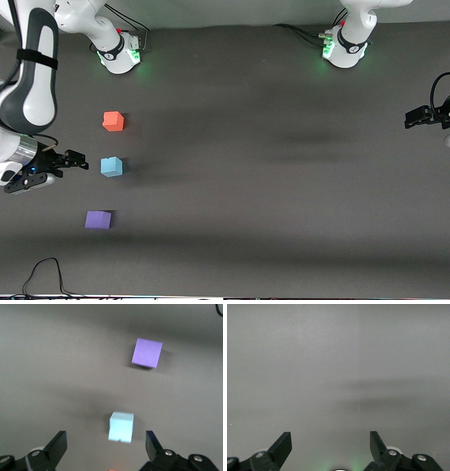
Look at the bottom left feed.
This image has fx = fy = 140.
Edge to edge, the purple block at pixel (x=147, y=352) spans 6 centimetres.
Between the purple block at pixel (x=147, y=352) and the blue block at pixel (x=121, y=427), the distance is 20 centimetres.
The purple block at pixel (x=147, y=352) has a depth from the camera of 33 centimetres.
